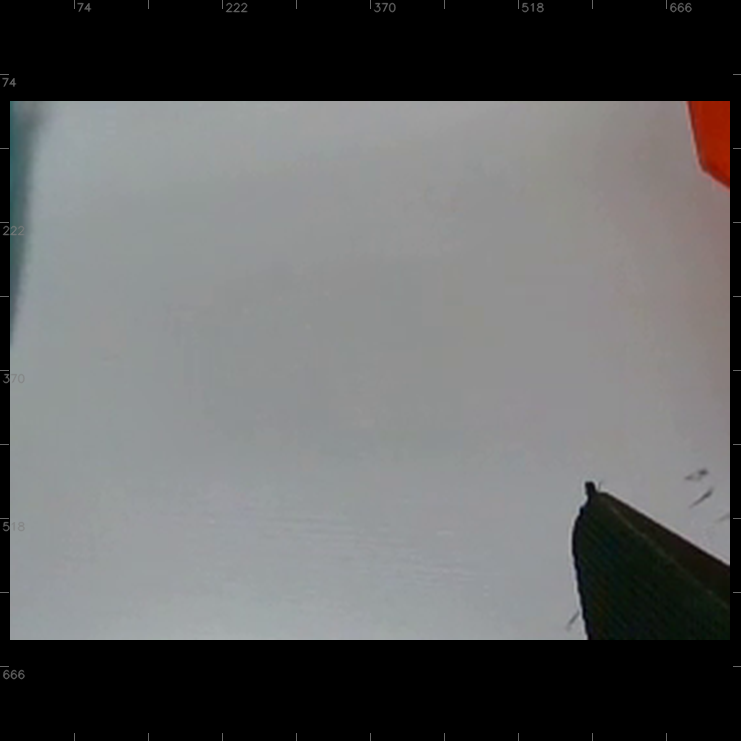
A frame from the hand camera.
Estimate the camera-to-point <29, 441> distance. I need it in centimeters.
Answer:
59.4 centimetres
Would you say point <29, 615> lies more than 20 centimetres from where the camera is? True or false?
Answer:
true
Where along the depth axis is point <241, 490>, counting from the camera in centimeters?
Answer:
54.1 centimetres
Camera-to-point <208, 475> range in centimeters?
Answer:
55.1 centimetres
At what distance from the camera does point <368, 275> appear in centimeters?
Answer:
57.2 centimetres
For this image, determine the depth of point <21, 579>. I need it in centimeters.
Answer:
55.8 centimetres
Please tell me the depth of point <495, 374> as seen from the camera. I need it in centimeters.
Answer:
52.7 centimetres
